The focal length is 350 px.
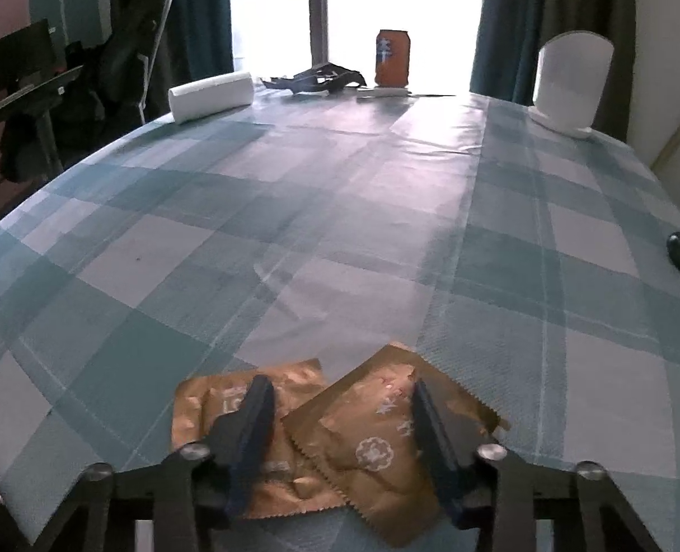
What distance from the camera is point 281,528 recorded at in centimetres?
9.0

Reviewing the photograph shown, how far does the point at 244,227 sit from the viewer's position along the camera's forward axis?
8.48 inches

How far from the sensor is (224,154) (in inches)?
12.50

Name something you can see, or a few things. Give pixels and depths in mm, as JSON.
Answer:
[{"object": "checked table", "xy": [336, 221], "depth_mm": 220}]

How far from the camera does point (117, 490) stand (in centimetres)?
5.8

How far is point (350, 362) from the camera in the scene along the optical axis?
140mm

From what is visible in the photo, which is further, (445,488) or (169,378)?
(169,378)

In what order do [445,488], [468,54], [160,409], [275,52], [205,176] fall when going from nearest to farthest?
[445,488] < [160,409] < [205,176] < [468,54] < [275,52]

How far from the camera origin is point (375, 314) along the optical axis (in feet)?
0.526

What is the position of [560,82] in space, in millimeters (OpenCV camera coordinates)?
(327, -297, 380)

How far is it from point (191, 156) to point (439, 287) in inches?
11.18

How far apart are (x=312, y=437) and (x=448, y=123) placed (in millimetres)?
401

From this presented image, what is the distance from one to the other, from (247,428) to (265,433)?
0.017 metres

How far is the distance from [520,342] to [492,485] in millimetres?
98

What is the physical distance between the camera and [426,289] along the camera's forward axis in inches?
6.81

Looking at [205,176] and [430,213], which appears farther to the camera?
[205,176]

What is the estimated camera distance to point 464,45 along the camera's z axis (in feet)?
3.822

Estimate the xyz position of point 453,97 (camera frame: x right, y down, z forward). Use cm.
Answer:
(19.5, -31.6, 52.4)
